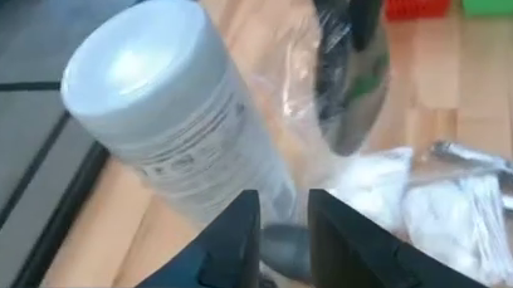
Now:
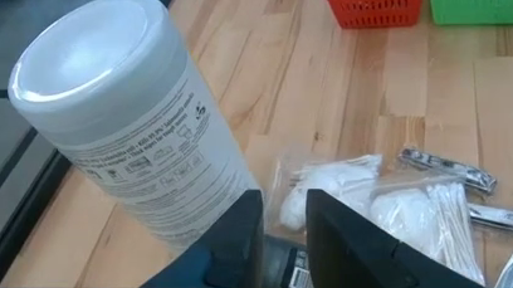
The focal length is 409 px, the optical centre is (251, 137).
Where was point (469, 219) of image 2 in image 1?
[503, 211]
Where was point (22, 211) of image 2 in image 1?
[64, 203]
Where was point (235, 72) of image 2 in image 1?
[265, 65]
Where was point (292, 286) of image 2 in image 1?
hidden
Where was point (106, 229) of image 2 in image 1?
[144, 220]
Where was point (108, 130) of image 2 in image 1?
[157, 130]
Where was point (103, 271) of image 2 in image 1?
[144, 259]
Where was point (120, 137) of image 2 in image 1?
[167, 137]
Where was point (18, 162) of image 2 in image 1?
[48, 153]
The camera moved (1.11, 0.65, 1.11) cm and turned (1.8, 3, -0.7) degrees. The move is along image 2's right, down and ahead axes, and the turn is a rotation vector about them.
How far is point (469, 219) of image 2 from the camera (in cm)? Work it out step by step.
In image 1: (503, 211)
Lens distortion: small
Corrected for the turn = (503, 211) rotated by (-1.8, -3, 0.7) degrees = (475, 225)
Shift in x = 475 - 469 = 6 px, too small to triangulate
Estimated depth: about 30.2 cm
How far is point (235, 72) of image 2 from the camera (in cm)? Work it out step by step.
In image 1: (265, 65)
Lens distortion: small
Corrected for the turn = (265, 65) rotated by (-1.8, -3, 0.7) degrees = (244, 78)
Shift in x = 244 - 235 = 9 px, too small to triangulate
Estimated depth: about 52.2 cm
